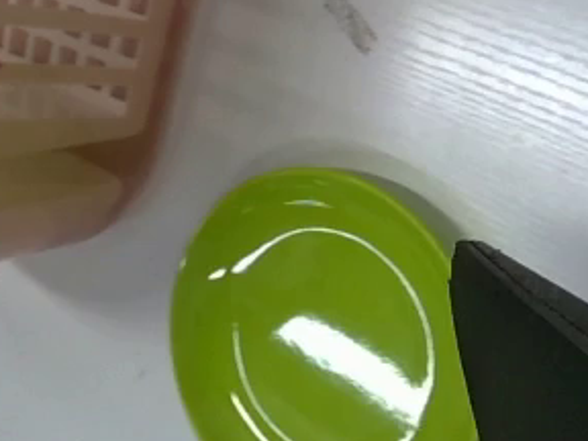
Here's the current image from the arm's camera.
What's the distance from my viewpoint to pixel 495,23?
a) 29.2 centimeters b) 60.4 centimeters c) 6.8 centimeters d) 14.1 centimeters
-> a) 29.2 centimeters
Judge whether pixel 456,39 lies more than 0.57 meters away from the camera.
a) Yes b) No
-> b) No
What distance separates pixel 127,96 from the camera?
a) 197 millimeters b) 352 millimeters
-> b) 352 millimeters
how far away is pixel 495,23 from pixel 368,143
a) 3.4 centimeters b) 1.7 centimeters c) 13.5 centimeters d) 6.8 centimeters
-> d) 6.8 centimeters
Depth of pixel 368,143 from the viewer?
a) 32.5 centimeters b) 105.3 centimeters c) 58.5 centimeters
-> a) 32.5 centimeters
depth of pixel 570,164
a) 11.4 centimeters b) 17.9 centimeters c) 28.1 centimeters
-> c) 28.1 centimeters
